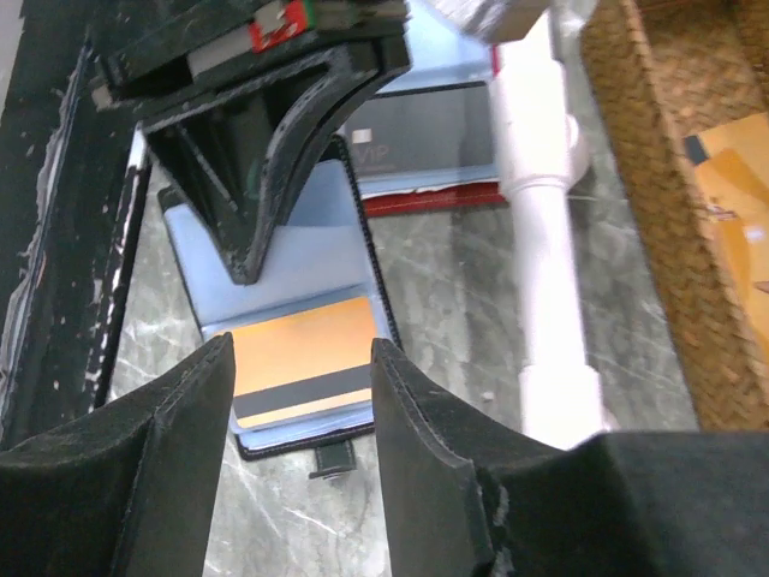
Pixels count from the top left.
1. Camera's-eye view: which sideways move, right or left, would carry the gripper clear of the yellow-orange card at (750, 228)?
Left.
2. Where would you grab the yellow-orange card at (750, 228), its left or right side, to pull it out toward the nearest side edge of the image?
Right.
